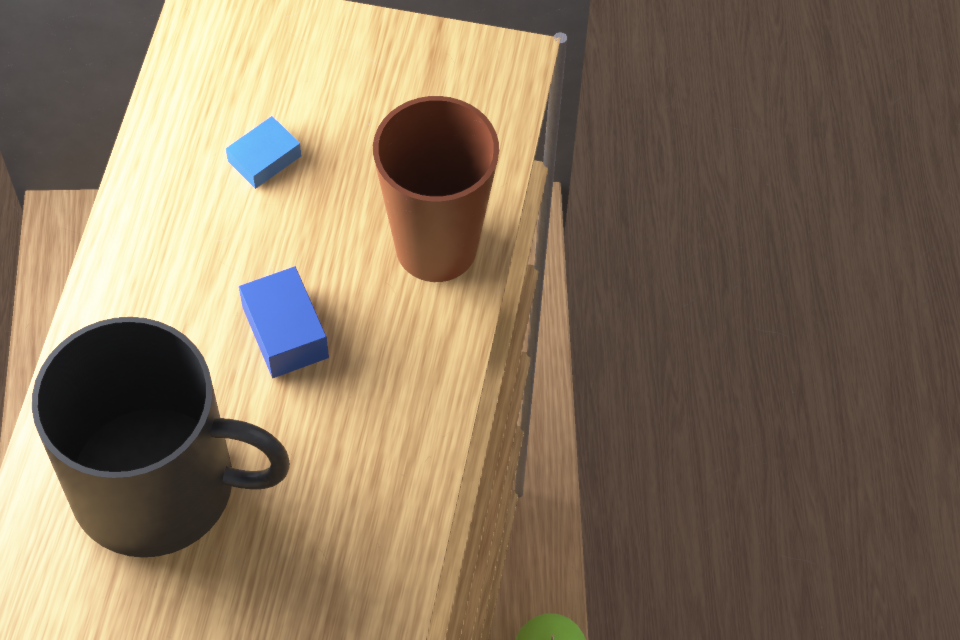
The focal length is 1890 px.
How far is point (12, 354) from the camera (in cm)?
186.2
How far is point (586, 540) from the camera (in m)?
2.791
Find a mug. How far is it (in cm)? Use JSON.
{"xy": [137, 421], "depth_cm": 104.0}
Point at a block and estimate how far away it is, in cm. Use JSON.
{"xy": [263, 152], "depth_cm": 111.4}
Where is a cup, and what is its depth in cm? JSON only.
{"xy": [436, 165], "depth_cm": 107.2}
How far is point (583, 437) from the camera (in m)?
2.871
